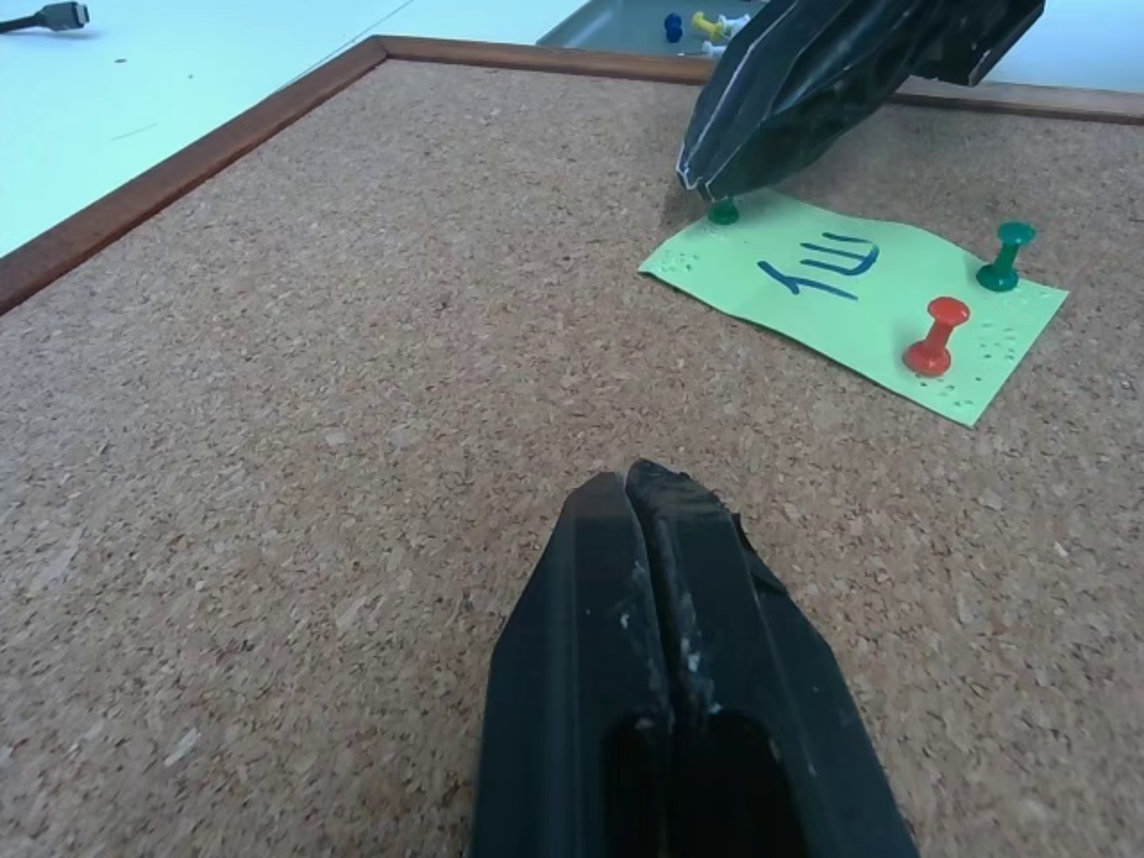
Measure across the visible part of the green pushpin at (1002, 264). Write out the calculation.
Real size ≈ 1.5 cm
Edges: (991, 290), (1023, 222)
Apparent size = √((1023 - 991)² + (290 - 222)²) = 75 px
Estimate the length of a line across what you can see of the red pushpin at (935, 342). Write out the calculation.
Real size ≈ 1.4 cm
Edges: (921, 374), (956, 299)
Apparent size = √((956 - 921)² + (374 - 299)²) = 83 px
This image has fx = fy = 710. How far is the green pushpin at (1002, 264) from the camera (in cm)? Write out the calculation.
Distance from the camera = focal length × real size / apparent size = 710 × 1.5 / 75 = 14.2 cm
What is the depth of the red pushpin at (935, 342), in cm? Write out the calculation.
Distance from the camera = focal length × real size / apparent size = 710 × 1.4 / 83 = 12.0 cm
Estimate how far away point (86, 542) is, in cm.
11.3
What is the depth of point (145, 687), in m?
0.096
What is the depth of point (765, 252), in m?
0.157
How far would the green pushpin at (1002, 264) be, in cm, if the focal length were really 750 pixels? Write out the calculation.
Distance from the camera = focal length × real size / apparent size = 750 × 1.5 / 75 = 15.0 cm
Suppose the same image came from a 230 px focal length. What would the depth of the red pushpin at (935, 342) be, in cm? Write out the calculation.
Distance from the camera = focal length × real size / apparent size = 230 × 1.4 / 83 = 3.9 cm
